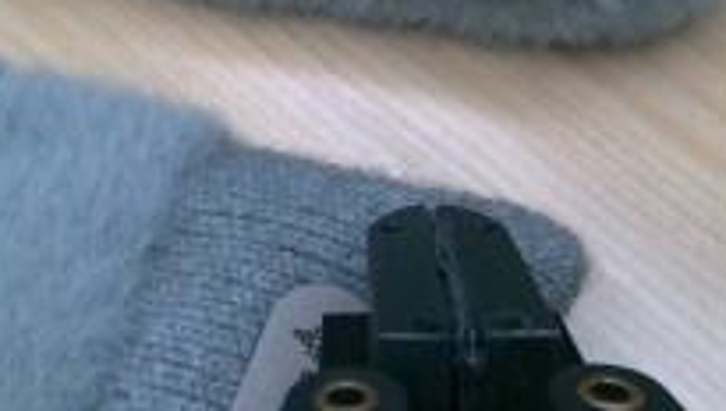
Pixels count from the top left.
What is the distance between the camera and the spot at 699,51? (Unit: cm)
16.2 cm.
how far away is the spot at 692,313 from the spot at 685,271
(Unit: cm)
0.8 cm.
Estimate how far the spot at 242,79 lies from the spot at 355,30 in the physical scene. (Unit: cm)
2.7 cm.
